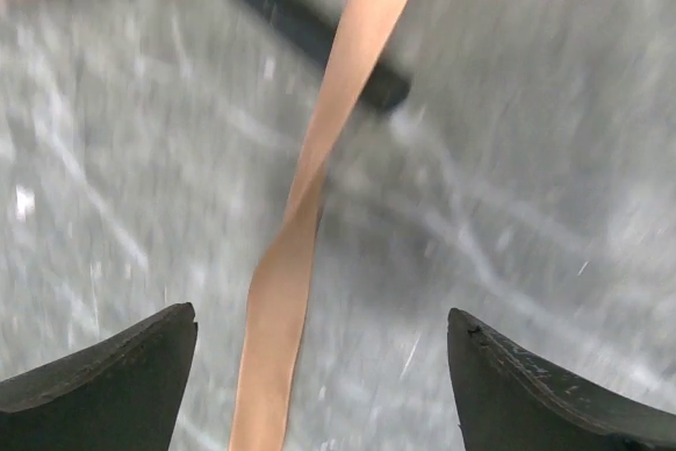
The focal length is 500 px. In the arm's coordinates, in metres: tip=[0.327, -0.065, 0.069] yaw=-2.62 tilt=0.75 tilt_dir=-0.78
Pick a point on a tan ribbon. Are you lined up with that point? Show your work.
Tan ribbon: at (373, 18)
Spot straight below the gripper: (361, 277)
Offset right in the image ≈ 0.005 m
Offset up in the image ≈ 0.099 m
Image right, in the arm's axes = (cos(yaw), sin(yaw)) = (cos(-2.62), sin(-2.62)) = (-0.867, -0.498)
Image up, in the arm's axes = (-sin(yaw), cos(yaw)) = (0.498, -0.867)
Move = offset right · image right + offset up · image up = 0.005 · (-0.867, -0.498) + 0.099 · (0.498, -0.867) = (0.045, -0.088) m
Target = tip + move = (0.327, -0.065) + (0.045, -0.088) = (0.372, -0.153) m
Distance to move = √(0.045² + (-0.088)²) = 0.099 m
Lined up (within 0.02 m)? 0.099 ≥ 0.02, so no
